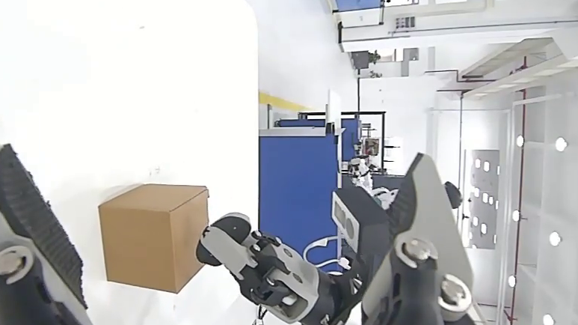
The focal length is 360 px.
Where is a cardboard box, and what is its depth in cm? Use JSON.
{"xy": [152, 225], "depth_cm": 32.0}
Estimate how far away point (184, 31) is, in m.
0.49
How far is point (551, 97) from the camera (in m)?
6.24
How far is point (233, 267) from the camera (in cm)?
31.4
